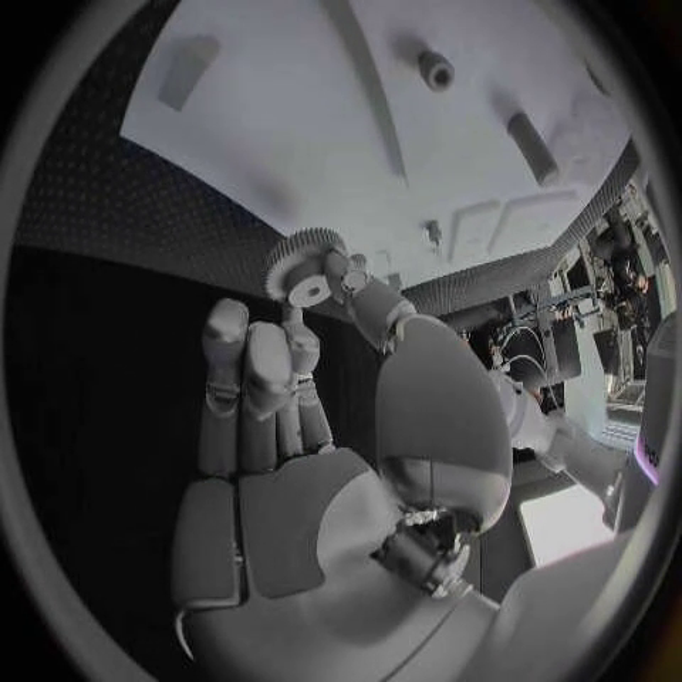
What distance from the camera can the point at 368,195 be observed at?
0.450 ft

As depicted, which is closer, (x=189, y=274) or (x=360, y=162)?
(x=360, y=162)

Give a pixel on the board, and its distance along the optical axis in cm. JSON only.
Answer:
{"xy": [284, 128], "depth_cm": 7.9}

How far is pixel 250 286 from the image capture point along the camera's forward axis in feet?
0.802

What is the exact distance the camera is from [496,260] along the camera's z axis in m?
0.271

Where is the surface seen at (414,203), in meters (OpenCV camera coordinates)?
(0.071, -0.098, 0.148)

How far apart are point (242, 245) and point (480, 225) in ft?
0.841

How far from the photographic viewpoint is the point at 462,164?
101mm

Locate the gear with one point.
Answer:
(303, 269)

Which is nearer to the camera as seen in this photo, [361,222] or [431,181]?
[431,181]

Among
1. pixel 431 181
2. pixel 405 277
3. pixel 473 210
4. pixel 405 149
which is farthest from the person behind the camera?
pixel 405 277

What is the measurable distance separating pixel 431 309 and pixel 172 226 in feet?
2.006

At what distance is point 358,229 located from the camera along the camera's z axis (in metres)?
0.177

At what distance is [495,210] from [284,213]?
208 millimetres

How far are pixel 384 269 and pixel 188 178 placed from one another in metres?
0.245

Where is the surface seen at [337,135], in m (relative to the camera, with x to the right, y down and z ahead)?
(0.001, -0.096, 0.088)

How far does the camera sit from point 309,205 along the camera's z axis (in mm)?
139

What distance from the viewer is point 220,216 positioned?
12.7cm

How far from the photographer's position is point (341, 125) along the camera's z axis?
0.083 metres
